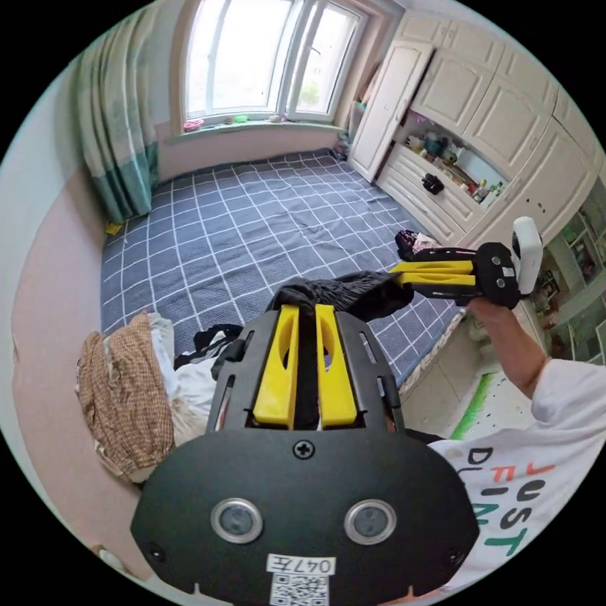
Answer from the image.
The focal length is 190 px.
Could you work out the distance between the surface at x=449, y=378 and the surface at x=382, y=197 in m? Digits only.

1.966

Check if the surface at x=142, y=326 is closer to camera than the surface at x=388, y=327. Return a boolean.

true

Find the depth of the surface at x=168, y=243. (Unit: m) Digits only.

0.935

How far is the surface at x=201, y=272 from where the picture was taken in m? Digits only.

0.901

